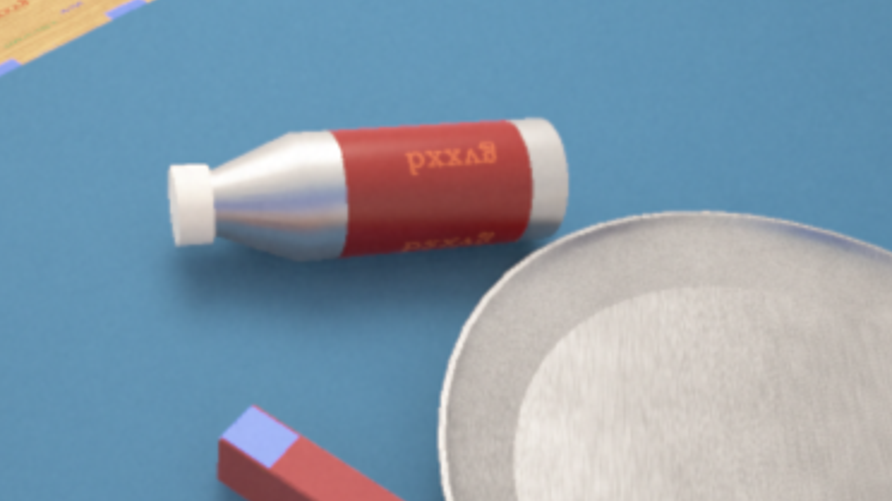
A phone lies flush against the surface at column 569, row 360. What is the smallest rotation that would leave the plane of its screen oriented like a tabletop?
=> 0 deg.
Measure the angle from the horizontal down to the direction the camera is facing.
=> 42 deg.
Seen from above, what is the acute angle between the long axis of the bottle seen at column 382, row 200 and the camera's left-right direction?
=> 18 deg.
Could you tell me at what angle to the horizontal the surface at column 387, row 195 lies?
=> 52 deg.
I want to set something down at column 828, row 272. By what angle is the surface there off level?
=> 27 deg.
